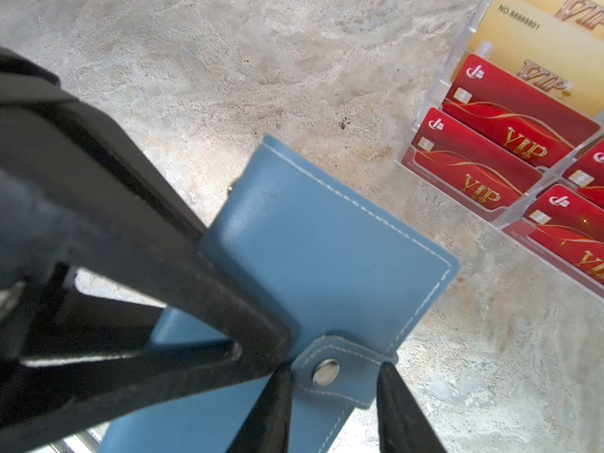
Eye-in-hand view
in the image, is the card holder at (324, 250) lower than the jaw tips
No.
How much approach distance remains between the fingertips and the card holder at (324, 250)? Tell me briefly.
To be level with the card holder at (324, 250), the gripper must still advance 0.7 centimetres.
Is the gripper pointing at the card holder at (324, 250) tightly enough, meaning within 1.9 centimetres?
no
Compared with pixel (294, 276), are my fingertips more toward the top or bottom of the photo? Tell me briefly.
The fingertips are nearer the bottom of the photo than pixel (294, 276).
